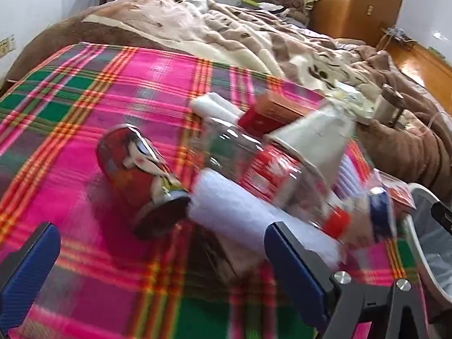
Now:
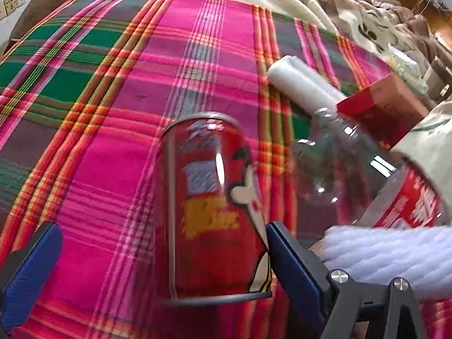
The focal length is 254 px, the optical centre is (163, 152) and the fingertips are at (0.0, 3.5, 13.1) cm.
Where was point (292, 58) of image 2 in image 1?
[212, 93]
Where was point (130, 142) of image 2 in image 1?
[92, 144]
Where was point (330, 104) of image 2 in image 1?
[232, 120]
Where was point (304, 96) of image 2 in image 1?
[215, 117]
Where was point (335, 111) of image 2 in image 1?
[234, 124]
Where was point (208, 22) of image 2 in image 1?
[157, 73]
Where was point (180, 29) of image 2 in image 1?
[136, 77]
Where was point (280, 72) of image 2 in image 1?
[199, 103]
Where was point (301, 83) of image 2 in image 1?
[213, 108]
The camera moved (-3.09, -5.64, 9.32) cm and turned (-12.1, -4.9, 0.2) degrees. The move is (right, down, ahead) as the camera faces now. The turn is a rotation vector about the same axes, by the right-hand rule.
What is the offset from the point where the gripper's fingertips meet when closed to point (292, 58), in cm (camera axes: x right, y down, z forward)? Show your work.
In image 1: (212, 93)
Lens distortion: too large to triangulate
Depth ≈ 21.0 cm
Right of the camera ≈ 12.4 cm
Down from the camera ≈ -9.0 cm
From the fingertips = (right, down, depth) - fingertips = (12.4, -9.0, 21.0) - (0.0, 3.5, 13.1) = (12.4, -12.5, 7.9) cm
Would closing now pinch that exact spot? no
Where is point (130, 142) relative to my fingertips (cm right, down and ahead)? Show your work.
In image 1: (92, 144)
Lens distortion: small
Without the rotation = (92, 144) rotated by (12.1, 4.9, -0.2) degrees = (113, 90)
Shift in y = 90 - 142 = -52 px
Pixels from centre = 90 - 152 = -62 px
Depth = (focal length × move down - pixels from centre × move ahead) / shift = (254 × (-5.64) - (-62) × 9.32) / (-52) = (-1432.56 - (-577.84)) / (-52) = -854.72 / (-52) = 16.4 cm
Right of the camera = (x - centre x) × depth / focal length = (130 - 163) × 16.4 / 254 = -2.1 cm
Down from the camera = (y - centre y) × depth / focal length = (142 - 152) × 16.4 / 254 = -0.6 cm
From the fingertips = (right, down, depth) - fingertips = (-2.1, -0.6, 16.4) - (0.0, 3.5, 13.1) = (-2.1, -4.1, 3.3) cm
Would closing now pinch that exact spot? no
